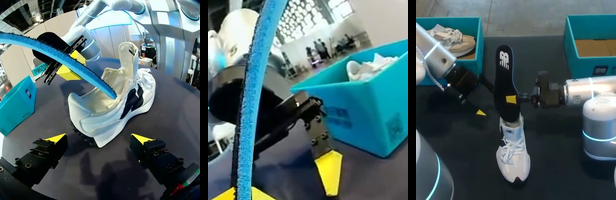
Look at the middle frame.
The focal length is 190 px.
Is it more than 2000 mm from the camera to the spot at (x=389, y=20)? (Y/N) Y.
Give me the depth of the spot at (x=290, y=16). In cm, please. ~786.2 cm.
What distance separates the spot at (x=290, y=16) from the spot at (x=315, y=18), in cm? ~129.6 cm.
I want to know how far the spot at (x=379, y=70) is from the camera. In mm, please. ~497 mm.
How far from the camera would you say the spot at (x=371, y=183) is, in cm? ~27.7 cm.
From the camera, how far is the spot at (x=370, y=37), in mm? ~5649 mm.
